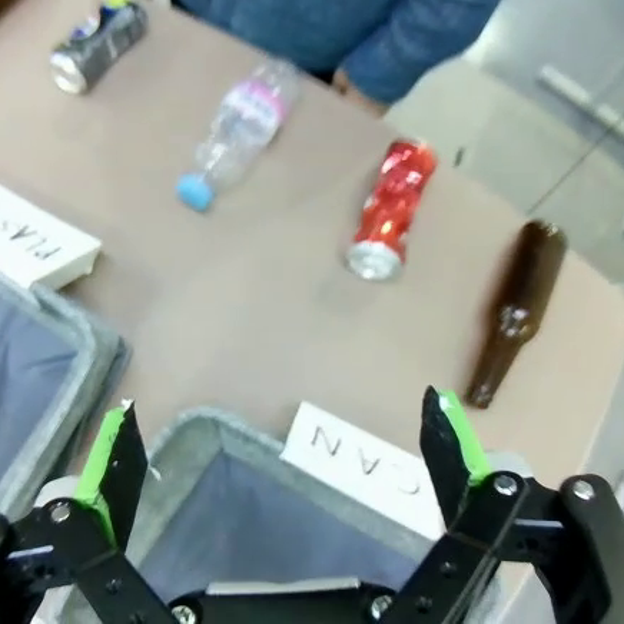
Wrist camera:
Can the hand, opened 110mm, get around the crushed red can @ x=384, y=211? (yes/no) Yes
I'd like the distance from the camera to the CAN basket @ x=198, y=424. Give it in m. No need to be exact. Roughly 0.36m
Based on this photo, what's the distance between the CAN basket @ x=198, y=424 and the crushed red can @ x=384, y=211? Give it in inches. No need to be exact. Roughly 10in
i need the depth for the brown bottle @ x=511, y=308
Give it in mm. Roughly 436mm
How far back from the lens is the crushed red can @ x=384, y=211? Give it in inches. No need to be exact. Roughly 18in
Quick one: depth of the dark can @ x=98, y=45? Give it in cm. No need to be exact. Roughly 47cm
